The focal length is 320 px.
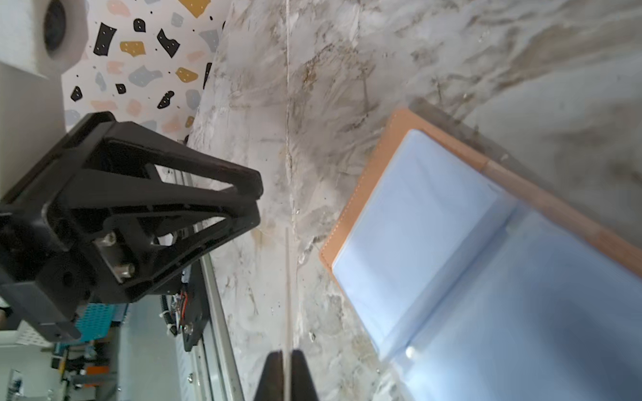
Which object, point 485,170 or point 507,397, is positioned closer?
point 507,397

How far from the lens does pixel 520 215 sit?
0.427 feet

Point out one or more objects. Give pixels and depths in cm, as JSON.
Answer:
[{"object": "card holder", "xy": [531, 297], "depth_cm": 12.4}]

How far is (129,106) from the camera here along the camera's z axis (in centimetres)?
58.4

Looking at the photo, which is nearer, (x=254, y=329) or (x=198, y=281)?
(x=254, y=329)

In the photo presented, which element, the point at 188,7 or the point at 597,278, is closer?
the point at 597,278

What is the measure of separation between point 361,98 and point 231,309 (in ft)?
0.778

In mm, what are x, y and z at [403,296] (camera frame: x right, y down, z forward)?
(38, 42, 162)

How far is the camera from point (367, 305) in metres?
0.178

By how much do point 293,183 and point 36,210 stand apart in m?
0.186

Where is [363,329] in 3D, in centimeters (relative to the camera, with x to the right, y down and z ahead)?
(2.3, 6.9, 19.5)

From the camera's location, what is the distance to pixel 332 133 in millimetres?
245

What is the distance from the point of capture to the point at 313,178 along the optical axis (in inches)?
10.08

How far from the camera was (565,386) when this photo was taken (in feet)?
0.374

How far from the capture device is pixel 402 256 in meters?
0.165

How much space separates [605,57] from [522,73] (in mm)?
26

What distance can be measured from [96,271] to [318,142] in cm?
17.1

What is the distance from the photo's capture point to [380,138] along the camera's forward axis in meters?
0.206
